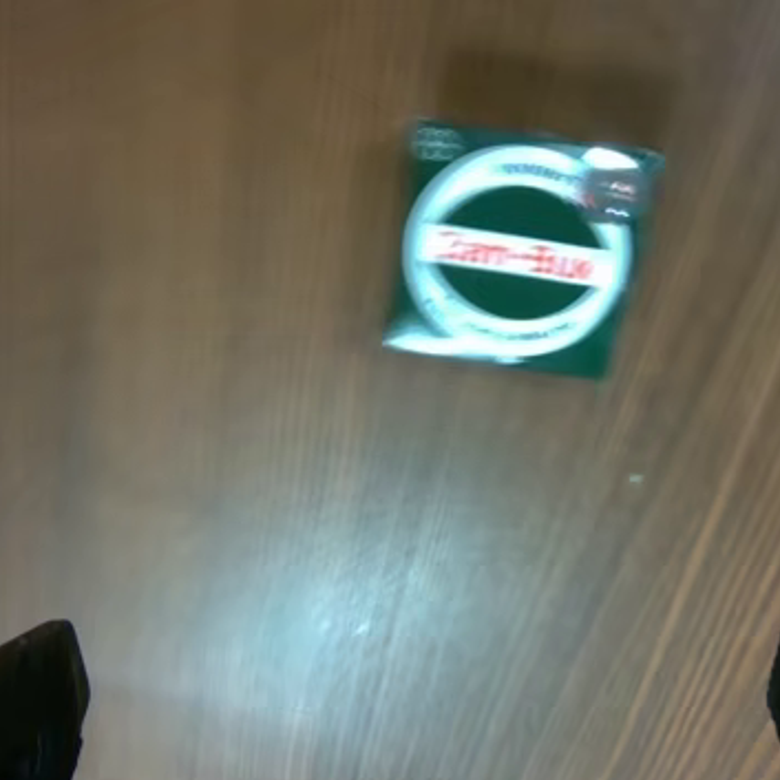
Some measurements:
How far does the dark green ointment box lie from the point of view of this shot?
185 mm
would the dark green ointment box be more than 28 mm across
True or false?
true
